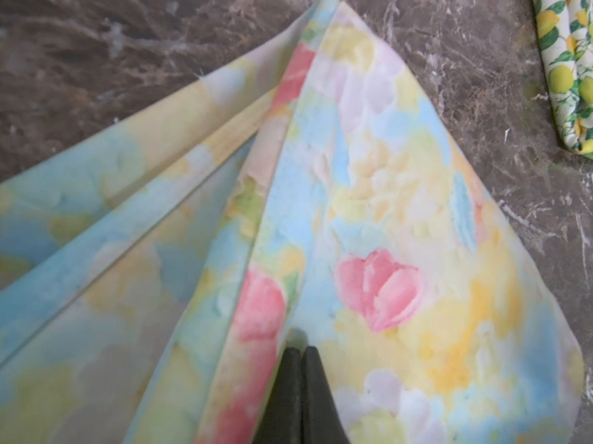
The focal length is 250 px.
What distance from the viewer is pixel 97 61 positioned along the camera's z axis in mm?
88

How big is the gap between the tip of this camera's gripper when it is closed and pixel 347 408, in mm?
27

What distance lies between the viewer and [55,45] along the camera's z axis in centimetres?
8.4

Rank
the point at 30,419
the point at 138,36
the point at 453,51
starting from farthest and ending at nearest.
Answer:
the point at 453,51 → the point at 138,36 → the point at 30,419

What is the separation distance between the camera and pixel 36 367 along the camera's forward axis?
0.221 ft

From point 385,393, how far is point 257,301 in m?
0.07

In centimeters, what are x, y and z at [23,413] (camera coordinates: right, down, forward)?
(-7.0, 4.6, 6.5)

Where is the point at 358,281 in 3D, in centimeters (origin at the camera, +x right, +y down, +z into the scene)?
(2.6, 2.4, 10.6)

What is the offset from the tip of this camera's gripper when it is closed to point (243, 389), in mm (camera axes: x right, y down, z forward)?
(-16, -4, -19)

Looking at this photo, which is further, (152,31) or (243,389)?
(152,31)

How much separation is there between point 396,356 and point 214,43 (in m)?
0.15

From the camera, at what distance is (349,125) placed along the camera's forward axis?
0.11 meters

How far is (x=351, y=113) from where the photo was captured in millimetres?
108

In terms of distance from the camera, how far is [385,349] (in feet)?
0.35

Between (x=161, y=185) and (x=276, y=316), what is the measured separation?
0.06 meters

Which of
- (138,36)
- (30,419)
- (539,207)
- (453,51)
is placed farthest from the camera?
(539,207)

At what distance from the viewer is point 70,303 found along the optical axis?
0.236 ft

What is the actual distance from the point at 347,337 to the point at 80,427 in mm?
87

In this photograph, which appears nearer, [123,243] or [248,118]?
[123,243]

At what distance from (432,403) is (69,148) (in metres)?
0.17

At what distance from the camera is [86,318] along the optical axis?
0.239ft

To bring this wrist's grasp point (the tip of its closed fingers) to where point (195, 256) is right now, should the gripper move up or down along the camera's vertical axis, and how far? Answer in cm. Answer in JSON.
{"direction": "up", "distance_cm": 4.0}

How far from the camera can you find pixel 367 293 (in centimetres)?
10.7

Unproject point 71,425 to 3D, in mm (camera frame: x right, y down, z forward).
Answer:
(-61, 51, 68)

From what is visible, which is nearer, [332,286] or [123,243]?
[123,243]

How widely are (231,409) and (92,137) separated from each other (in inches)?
3.63

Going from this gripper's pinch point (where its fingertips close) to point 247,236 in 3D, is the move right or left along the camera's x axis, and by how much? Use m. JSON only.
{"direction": "left", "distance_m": 0.017}
